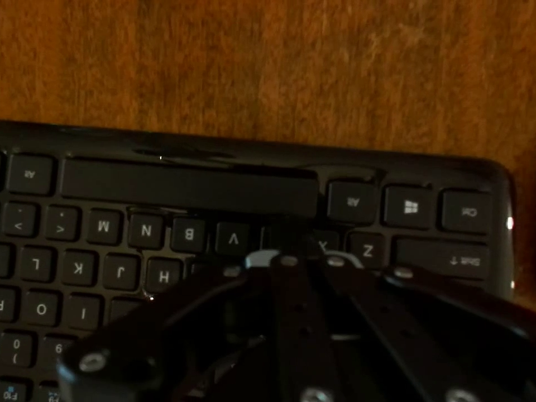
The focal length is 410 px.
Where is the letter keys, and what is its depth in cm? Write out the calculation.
Position in the image: (77, 268)
Edge pixels: (77, 284), (79, 252)
Size in the image = sqrt((79 - 77)^2 + (284 - 252)^2) = 32 px
Real size ≈ 1.4 cm
Distance = focal length * real size / size in the image = 410 * 1.4 / 32 = 17.9 cm
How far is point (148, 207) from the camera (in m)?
0.179
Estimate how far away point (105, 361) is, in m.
0.086
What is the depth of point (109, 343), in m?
0.091
